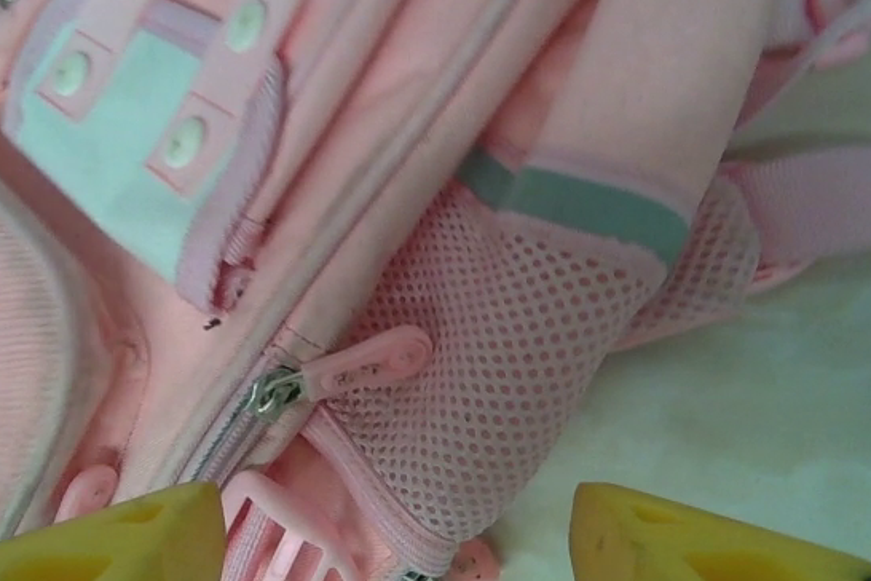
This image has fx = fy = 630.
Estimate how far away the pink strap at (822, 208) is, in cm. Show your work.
Physical span ≈ 2.6 cm
Edges: (813, 152), (831, 255)
Span in pixels = √((831 − 813)² + (255 − 152)²) = 105 px
Depth = focal length × physical span / span in pixels = 630 × 2.6 / 105 = 15.6 cm
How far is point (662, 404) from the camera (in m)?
0.17
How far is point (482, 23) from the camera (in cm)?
13.6
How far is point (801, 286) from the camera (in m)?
0.16
